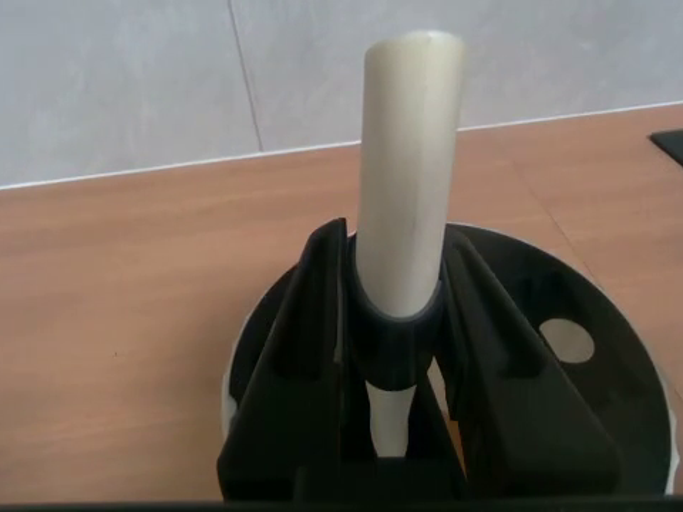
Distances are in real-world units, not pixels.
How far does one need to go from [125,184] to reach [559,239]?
50.8 cm

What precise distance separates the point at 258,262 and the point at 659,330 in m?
0.370

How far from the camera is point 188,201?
0.542m

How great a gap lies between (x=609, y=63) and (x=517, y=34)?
0.151m

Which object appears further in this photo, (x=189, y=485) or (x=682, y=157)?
(x=682, y=157)

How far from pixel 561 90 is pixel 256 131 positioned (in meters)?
0.419

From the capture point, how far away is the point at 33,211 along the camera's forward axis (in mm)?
539

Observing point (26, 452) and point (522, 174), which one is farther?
point (522, 174)

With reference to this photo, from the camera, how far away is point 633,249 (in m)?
0.459

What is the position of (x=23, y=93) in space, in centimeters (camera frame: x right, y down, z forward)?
(-36.6, -18.8, 53.7)

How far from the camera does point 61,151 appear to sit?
58.5 centimetres

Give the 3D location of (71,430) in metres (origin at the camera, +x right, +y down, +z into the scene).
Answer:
(-0.199, 0.129, 0.340)

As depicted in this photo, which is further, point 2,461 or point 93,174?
point 93,174

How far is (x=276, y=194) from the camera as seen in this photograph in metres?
0.546

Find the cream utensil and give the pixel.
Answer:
[407,171]

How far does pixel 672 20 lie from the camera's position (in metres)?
0.575

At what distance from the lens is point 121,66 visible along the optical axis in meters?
0.532

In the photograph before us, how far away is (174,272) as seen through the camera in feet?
1.494
